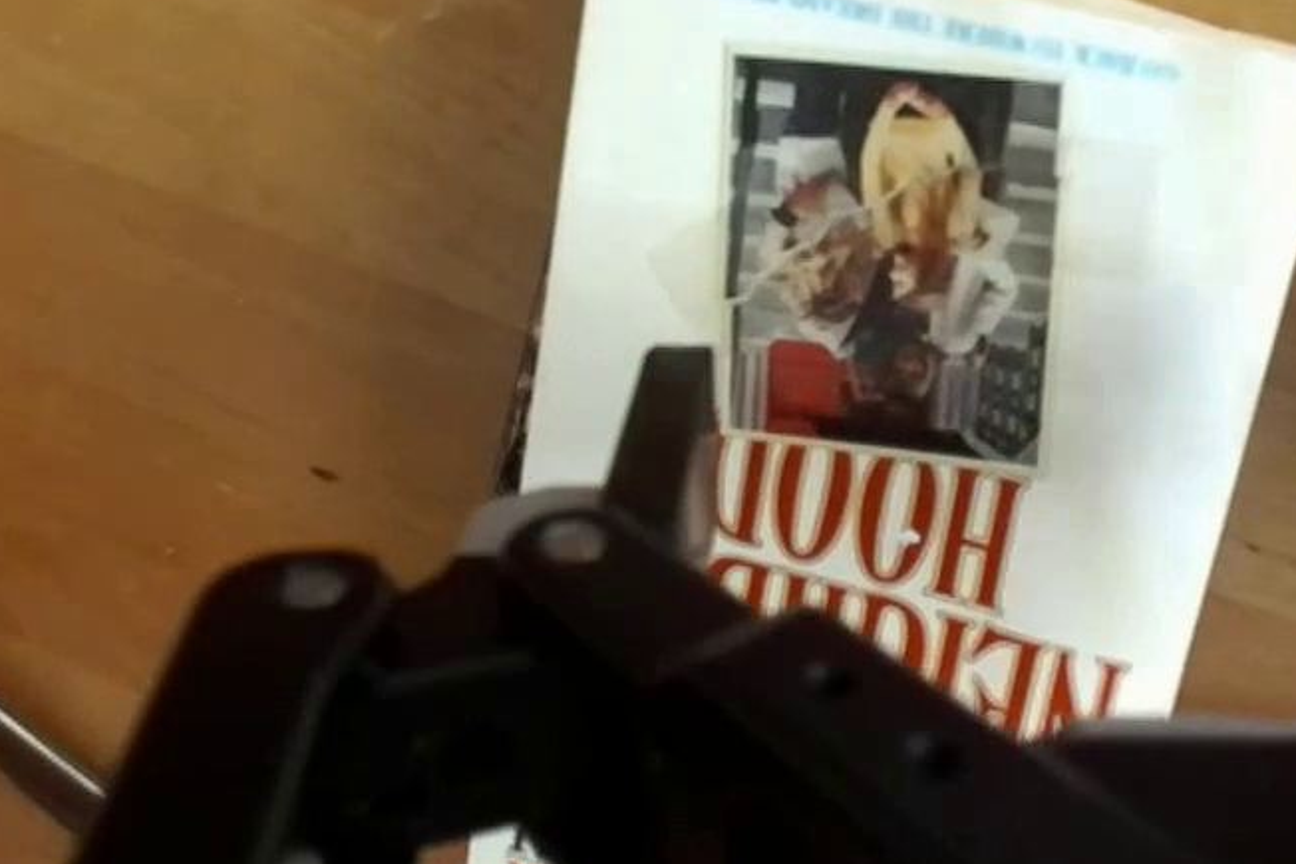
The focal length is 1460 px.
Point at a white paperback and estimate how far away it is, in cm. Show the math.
Position in the image: (935, 181)
Edge pixels: (559, 213), (1251, 414)
Size in pixels = sqrt((1251 - 559)**2 + (414 - 213)**2) = 721 px
Physical size ~ 10.5 cm
Depth = focal length * physical size / size in pixels = 1460 * 10.5 / 721 = 21.3 cm
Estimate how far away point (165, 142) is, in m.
0.292
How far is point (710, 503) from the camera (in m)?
0.149
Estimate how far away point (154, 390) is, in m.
0.306
